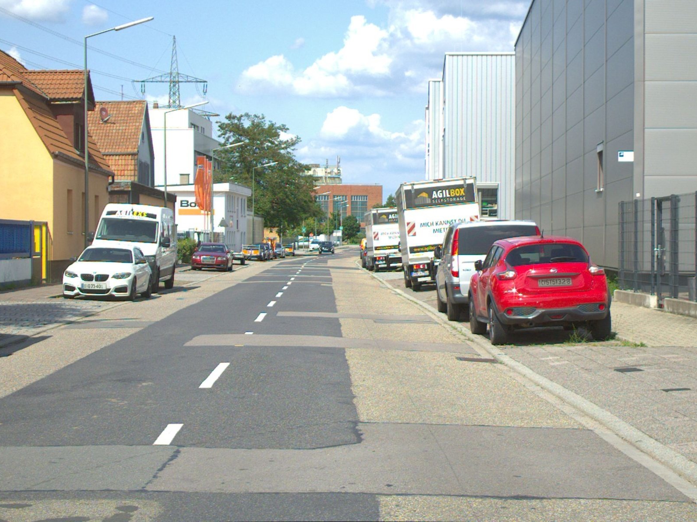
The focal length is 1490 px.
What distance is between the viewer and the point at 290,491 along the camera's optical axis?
883 cm

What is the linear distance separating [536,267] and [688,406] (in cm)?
850

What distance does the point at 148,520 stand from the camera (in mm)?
7985

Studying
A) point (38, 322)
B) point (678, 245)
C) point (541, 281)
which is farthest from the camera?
point (678, 245)

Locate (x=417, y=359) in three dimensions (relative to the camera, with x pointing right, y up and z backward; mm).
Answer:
(888, -1263, -19314)

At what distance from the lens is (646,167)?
31666 mm

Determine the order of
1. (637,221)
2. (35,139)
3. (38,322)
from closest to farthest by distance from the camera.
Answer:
(38,322), (637,221), (35,139)

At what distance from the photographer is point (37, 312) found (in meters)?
29.4

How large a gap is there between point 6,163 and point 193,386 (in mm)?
33784

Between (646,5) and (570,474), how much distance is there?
23820 millimetres

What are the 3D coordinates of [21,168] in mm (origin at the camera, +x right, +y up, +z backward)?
(-10326, 2889, -46964)

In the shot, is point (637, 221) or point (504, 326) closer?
point (504, 326)

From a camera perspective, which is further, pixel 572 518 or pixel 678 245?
pixel 678 245

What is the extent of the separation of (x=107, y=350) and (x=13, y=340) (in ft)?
9.14

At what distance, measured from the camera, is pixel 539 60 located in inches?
3037

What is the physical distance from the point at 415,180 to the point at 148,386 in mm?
29862

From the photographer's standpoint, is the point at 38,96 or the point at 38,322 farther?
the point at 38,96

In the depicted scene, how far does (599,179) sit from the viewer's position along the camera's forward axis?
4192 cm

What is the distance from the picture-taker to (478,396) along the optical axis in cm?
1467

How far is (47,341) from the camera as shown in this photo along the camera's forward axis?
21775mm

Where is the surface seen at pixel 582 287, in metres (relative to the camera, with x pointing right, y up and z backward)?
(3.37, -0.38, -21.51)

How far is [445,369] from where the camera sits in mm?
17855

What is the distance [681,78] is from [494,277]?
1073cm
